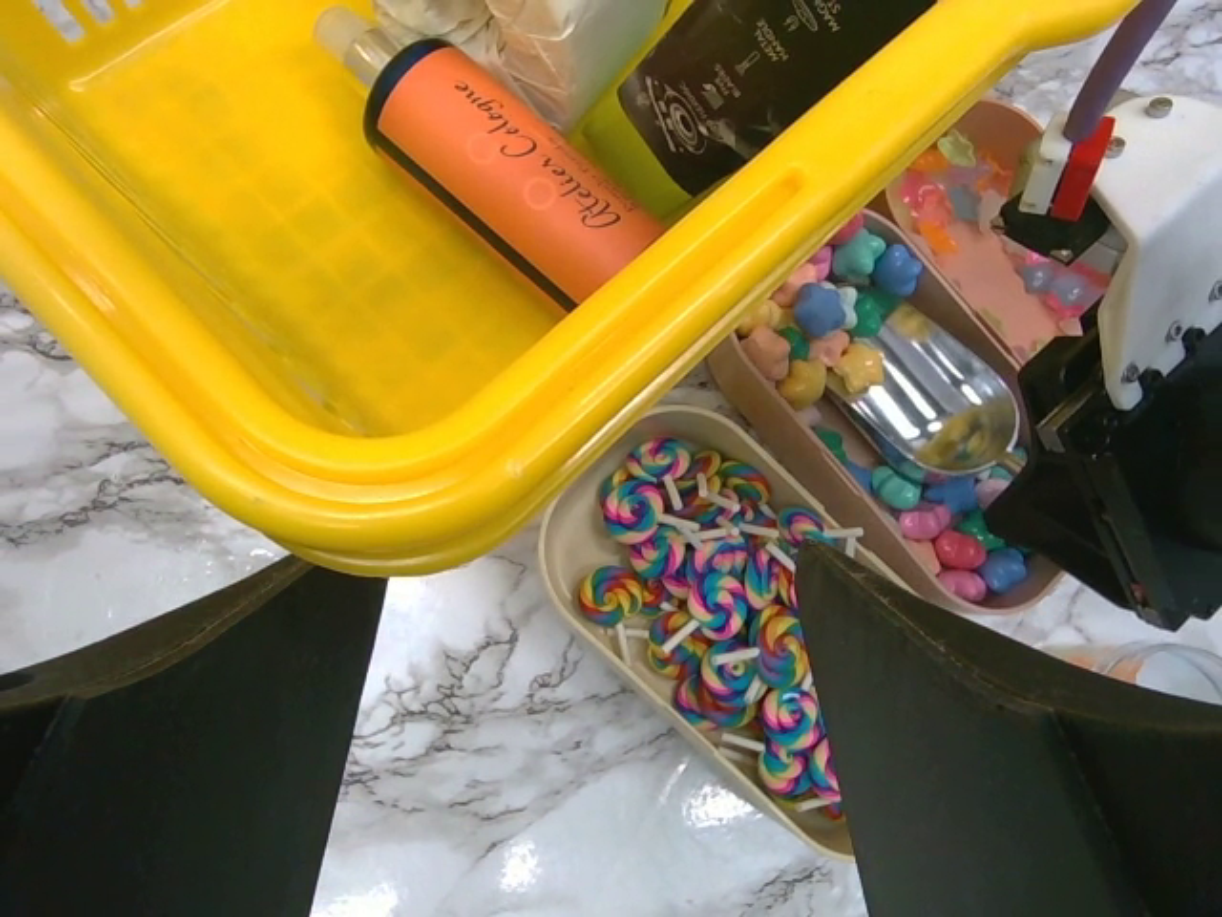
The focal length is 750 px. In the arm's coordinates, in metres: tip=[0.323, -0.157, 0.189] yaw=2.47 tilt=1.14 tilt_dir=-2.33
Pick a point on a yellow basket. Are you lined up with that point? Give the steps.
Yellow basket: pixel (312, 339)
Where the gripper would land if lowered straight down: (527, 615)
Error right in the picture ≈ -0.094 m
Error up in the picture ≈ 0.113 m
Picture right, in the arm's axes = (cos(yaw), sin(yaw)) = (cos(2.47), sin(2.47)) = (-0.783, 0.622)
Picture up, in the arm's axes = (-sin(yaw), cos(yaw)) = (-0.622, -0.783)
Move = error right × picture right + error up × picture up = -0.094 × (-0.783, 0.622) + 0.113 × (-0.622, -0.783) = (0.003, -0.147) m
Goal = tip + move = (0.323, -0.157) + (0.003, -0.147) = (0.326, -0.304) m
Distance to move = √(0.003² + (-0.147)²) = 0.147 m
Lined up (within 0.02 m)? 0.147 ≥ 0.02, so no
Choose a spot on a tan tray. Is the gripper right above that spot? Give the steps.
Tan tray: pixel (795, 444)
Where the gripper would land if lowered straight down: (527, 615)
Error right in the picture ≈ 0.105 m
Error up in the picture ≈ 0.067 m
Picture right, in the arm's axes = (cos(yaw), sin(yaw)) = (cos(2.47), sin(2.47)) = (-0.783, 0.622)
Picture up, in the arm's axes = (-sin(yaw), cos(yaw)) = (-0.622, -0.783)
Move = error right × picture right + error up × picture up = 0.105 × (-0.783, 0.622) + 0.067 × (-0.622, -0.783) = (-0.124, 0.013) m
Goal = tip + move = (0.323, -0.157) + (-0.124, 0.013) = (0.199, -0.144) m
Distance to move = √((-0.124)² + 0.013²) = 0.125 m
Lined up (within 0.02 m)? 0.125 ≥ 0.02, so no
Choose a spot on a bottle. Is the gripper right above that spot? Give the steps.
Bottle: pixel (443, 119)
Where the gripper would land if lowered straight down: (527, 615)
Error right in the picture ≈ -0.042 m
Error up in the picture ≈ 0.184 m
Picture right, in the arm's axes = (cos(yaw), sin(yaw)) = (cos(2.47), sin(2.47)) = (-0.783, 0.622)
Picture up, in the arm's axes = (-sin(yaw), cos(yaw)) = (-0.622, -0.783)
Move = error right × picture right + error up × picture up = -0.042 × (-0.783, 0.622) + 0.184 × (-0.622, -0.783) = (-0.082, -0.170) m
Goal = tip + move = (0.323, -0.157) + (-0.082, -0.170) = (0.241, -0.327) m
Distance to move = √((-0.082)² + (-0.170)²) = 0.189 m
Lined up (within 0.02 m)? 0.189 ≥ 0.02, so no
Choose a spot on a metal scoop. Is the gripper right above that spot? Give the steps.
Metal scoop: pixel (944, 409)
Where the gripper would land if lowered straight down: (527, 615)
Error right in the picture ≈ 0.174 m
Error up in the picture ≈ 0.086 m
Picture right, in the arm's axes = (cos(yaw), sin(yaw)) = (cos(2.47), sin(2.47)) = (-0.783, 0.622)
Picture up, in the arm's axes = (-sin(yaw), cos(yaw)) = (-0.622, -0.783)
Move = error right × picture right + error up × picture up = 0.174 × (-0.783, 0.622) + 0.086 × (-0.622, -0.783) = (-0.190, 0.041) m
Goal = tip + move = (0.323, -0.157) + (-0.190, 0.041) = (0.133, -0.116) m
Distance to move = √((-0.190)² + 0.041²) = 0.194 m
Lined up (within 0.02 m)? 0.194 ≥ 0.02, so no
